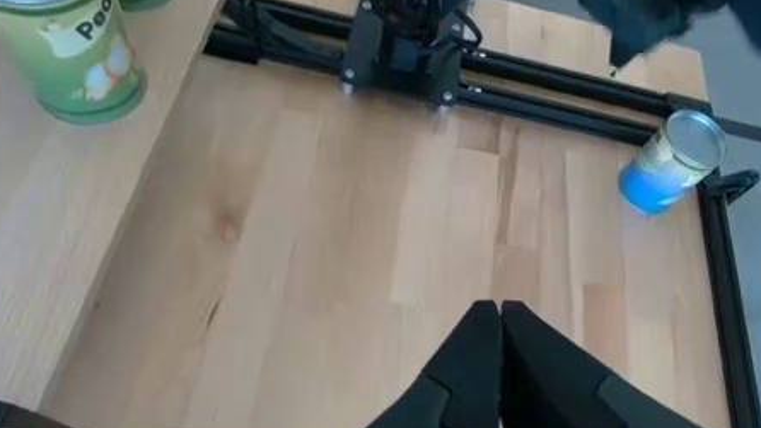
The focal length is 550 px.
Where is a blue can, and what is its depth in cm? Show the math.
Pixel: (669, 164)
Opposite edges: (650, 140), (695, 185)
Size in pixels = √((695 − 650)² + (185 − 140)²) = 64 px
Real size ≈ 6.3 cm
Depth = focal length × real size / size in pixels = 550 × 6.3 / 64 = 54.1 cm
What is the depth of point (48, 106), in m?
0.34
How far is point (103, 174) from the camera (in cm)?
34.2
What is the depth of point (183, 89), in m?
0.39
